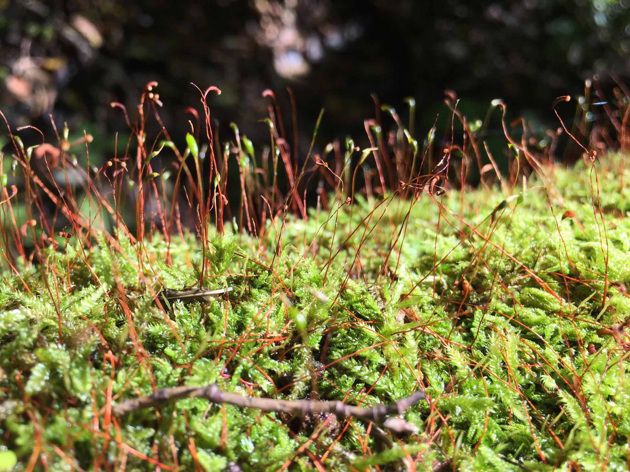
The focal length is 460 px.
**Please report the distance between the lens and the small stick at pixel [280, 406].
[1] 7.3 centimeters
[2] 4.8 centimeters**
[1] 7.3 centimeters

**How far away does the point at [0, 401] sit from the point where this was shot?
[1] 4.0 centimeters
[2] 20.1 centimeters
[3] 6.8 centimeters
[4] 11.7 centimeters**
[3] 6.8 centimeters

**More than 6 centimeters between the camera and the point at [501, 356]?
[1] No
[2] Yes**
[2] Yes

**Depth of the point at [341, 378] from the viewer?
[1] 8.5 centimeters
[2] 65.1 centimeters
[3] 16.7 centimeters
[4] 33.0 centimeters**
[1] 8.5 centimeters

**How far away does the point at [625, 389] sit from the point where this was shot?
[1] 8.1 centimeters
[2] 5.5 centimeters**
[1] 8.1 centimeters

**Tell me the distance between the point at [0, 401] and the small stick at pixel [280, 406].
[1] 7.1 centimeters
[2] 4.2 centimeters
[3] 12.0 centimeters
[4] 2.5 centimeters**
[2] 4.2 centimeters

